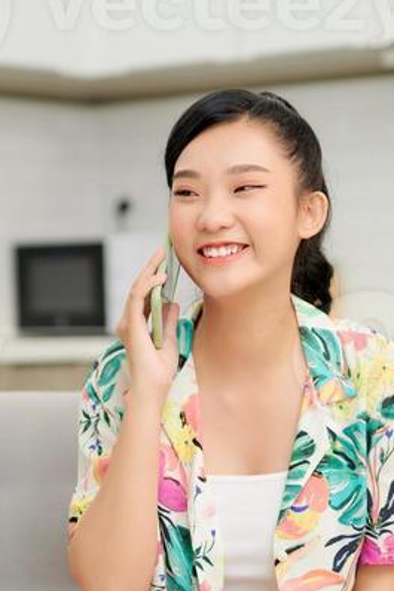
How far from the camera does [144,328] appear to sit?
1669 mm

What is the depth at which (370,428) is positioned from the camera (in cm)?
168

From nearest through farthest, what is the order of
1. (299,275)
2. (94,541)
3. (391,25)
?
(94,541) < (299,275) < (391,25)

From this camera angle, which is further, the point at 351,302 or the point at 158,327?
the point at 351,302

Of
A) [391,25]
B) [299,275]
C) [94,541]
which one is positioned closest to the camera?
[94,541]

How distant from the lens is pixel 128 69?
443cm

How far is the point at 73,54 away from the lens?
4.47 meters

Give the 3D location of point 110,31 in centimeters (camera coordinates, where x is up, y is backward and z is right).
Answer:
(79, -447, -26)

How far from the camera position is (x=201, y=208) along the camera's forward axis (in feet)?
5.46

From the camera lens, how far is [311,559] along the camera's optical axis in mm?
1610

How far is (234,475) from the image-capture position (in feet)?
5.52

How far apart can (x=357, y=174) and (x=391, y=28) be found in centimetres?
60

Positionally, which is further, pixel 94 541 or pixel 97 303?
pixel 97 303

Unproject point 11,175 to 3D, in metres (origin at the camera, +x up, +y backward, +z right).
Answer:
(0.38, -4.76, -0.59)

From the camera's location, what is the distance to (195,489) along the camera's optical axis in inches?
65.0

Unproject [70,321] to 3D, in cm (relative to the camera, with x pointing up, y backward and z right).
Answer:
(-8, -442, -38)

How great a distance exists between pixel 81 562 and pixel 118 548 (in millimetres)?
53

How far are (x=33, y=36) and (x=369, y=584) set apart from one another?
302 cm

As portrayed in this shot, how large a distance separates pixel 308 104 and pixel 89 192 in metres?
0.93

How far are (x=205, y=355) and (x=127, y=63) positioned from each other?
2795mm

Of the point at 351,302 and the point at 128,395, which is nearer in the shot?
the point at 128,395

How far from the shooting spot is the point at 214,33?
4.23 metres

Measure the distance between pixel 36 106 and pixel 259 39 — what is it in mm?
985
